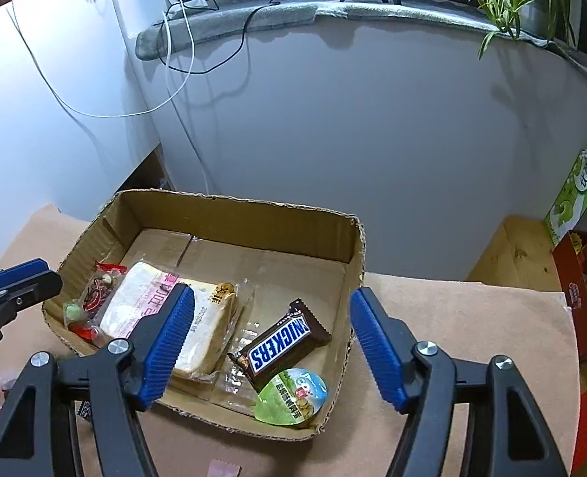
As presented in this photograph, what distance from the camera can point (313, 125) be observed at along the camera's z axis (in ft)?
1.887

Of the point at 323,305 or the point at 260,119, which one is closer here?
the point at 323,305

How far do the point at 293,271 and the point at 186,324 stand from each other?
163 millimetres

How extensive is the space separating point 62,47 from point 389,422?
74.2 cm

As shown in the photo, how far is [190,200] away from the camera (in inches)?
10.21

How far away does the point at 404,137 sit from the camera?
0.539 metres

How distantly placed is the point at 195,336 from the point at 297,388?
0.082 m

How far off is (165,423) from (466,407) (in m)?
0.243

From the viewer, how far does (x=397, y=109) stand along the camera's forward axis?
497 mm

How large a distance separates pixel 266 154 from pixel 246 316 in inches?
19.86

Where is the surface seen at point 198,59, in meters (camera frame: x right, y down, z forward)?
(-0.198, -0.383, 0.503)

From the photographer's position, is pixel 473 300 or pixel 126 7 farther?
pixel 126 7

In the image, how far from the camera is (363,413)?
0.606 ft

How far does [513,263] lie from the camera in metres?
0.530

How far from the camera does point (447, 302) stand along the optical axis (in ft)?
0.771

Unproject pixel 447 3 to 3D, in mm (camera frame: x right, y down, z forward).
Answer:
(646, -907, 719)

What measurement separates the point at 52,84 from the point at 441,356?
0.651 m

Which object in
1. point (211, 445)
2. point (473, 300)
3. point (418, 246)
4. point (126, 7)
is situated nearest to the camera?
point (211, 445)

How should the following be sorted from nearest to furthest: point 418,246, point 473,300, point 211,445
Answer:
1. point 211,445
2. point 473,300
3. point 418,246

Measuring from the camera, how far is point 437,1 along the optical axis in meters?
0.740

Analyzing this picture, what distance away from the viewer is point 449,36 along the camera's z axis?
1.161ft

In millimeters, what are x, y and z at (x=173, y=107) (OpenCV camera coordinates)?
(-296, -324, 616)

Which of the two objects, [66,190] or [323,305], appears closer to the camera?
[323,305]
